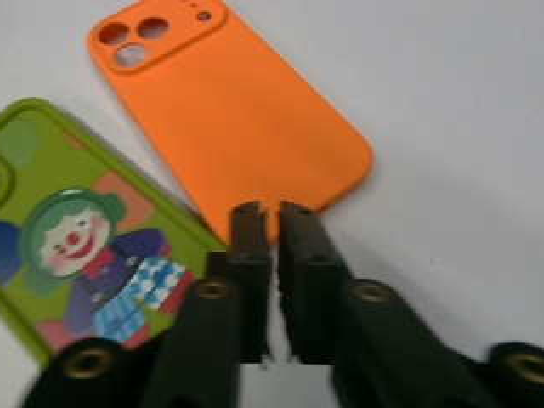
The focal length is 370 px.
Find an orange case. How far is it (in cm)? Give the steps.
Pixel: (252, 138)
Edges: (160, 152), (286, 63)
Apparent span = sqrt((286 - 160)^2 + (152 - 63)^2) = 154 px
Real span: about 7.2 cm
Depth = focal length * real span / apparent span = 370 * 7.2 / 154 = 17.3 cm
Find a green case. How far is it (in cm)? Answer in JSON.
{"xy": [79, 250], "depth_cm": 14.7}
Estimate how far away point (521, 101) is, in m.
0.17
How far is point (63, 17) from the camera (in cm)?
22.0
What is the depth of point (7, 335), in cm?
14.8
